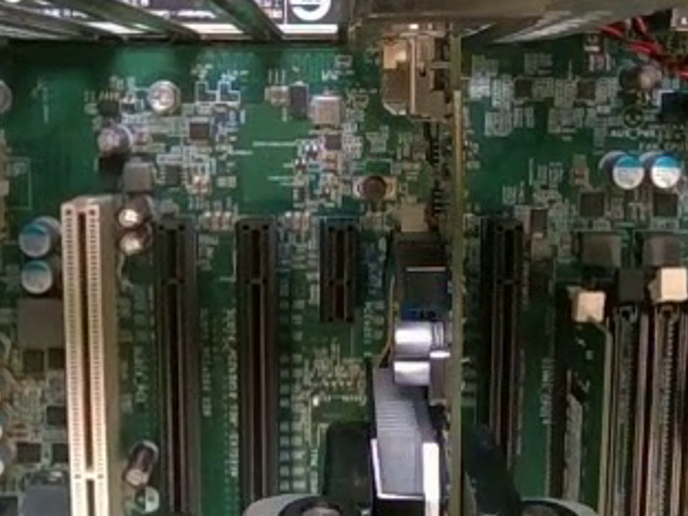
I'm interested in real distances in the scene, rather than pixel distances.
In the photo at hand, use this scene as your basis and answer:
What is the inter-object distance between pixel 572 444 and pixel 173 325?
0.106 metres

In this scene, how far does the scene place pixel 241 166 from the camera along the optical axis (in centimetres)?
21.6

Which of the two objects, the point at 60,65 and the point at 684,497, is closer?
the point at 60,65

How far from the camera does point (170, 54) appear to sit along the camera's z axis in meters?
0.211

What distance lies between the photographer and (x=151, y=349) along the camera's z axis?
0.736ft

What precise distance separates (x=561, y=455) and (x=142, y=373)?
0.363ft

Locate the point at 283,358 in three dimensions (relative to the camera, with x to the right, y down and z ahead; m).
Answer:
(-0.016, 0.025, 0.226)

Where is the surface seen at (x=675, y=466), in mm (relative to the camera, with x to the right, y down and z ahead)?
(86, 54, 229)

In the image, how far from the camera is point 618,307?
210 mm

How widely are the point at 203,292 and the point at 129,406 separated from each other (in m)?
0.036

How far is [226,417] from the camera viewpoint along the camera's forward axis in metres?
0.228

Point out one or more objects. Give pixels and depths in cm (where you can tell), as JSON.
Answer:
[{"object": "gpu", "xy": [455, 312]}, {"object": "motherboard", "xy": [678, 120], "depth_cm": 21.1}]

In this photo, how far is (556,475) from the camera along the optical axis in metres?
0.232

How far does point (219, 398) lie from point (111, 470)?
32 mm

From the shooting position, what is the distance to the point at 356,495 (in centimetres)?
12.0

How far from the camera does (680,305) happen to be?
0.216 m
